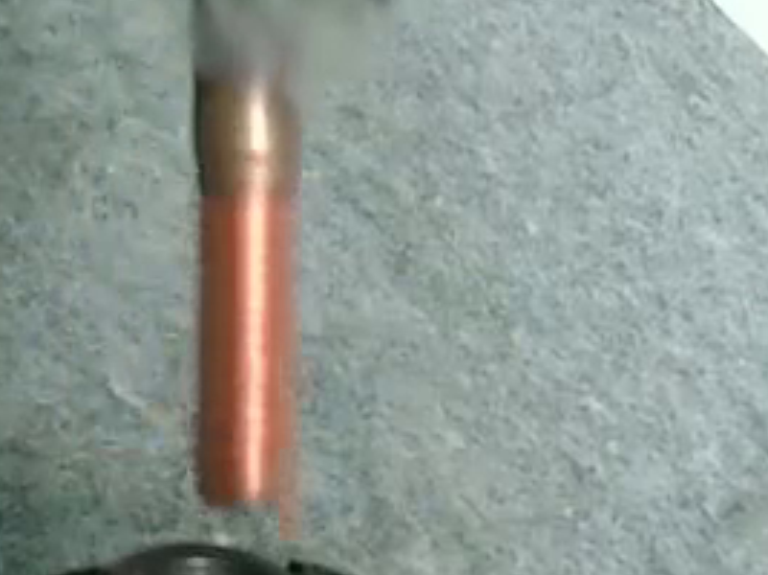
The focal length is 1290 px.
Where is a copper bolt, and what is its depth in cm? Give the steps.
Position in the image: (243, 119)
Opposite edges: (247, 79), (247, 504)
Size in the image = 504 − 79 = 425 px
True size ≈ 3.4 cm
Distance = focal length × true size ÷ size in the image = 1290 × 3.4 ÷ 425 = 10.3 cm
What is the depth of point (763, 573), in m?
0.276
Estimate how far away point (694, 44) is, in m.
0.421
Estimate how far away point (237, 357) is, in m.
0.105
